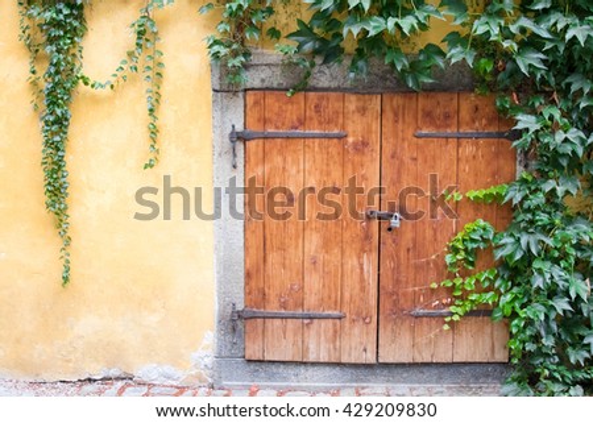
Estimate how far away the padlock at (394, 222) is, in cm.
348.2
